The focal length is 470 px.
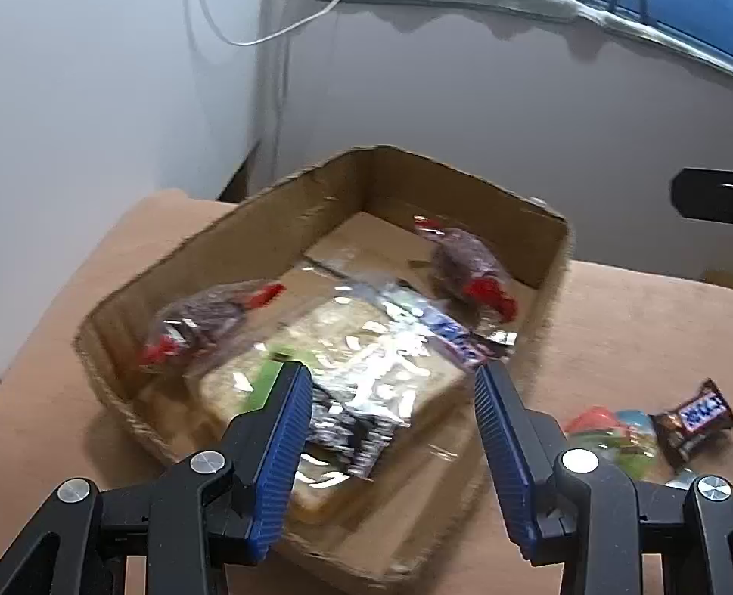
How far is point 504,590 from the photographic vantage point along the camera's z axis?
17.4 cm

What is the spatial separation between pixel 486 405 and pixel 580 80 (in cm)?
70.9

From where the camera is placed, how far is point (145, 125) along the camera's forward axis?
36.0 centimetres

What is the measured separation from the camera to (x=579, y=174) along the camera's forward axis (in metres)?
0.731

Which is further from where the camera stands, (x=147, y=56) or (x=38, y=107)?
(x=147, y=56)

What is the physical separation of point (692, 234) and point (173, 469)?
3.319ft

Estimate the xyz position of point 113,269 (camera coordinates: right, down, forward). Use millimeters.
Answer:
(-185, -17, 306)

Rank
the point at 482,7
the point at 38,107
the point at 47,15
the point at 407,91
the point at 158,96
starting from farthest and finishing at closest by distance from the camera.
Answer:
the point at 407,91 → the point at 482,7 → the point at 158,96 → the point at 38,107 → the point at 47,15

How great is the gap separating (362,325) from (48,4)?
26.7 cm

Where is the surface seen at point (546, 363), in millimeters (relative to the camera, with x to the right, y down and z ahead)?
(115, 44, 282)

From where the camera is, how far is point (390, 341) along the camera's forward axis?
0.228 m

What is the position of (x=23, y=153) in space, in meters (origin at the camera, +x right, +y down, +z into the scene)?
(-0.208, -0.079, 0.214)

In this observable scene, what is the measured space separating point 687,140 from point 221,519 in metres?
0.894

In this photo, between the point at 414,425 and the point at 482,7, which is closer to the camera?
the point at 414,425

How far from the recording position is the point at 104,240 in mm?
331

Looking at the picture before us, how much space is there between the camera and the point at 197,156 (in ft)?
1.637

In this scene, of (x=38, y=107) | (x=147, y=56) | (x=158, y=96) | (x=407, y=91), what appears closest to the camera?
(x=38, y=107)

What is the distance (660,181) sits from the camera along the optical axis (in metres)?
0.717

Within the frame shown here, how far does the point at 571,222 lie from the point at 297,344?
2.392 ft

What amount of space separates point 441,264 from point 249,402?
16.4 cm

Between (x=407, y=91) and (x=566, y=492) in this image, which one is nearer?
(x=566, y=492)

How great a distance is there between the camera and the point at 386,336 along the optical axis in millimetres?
231

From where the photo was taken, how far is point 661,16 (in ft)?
3.605
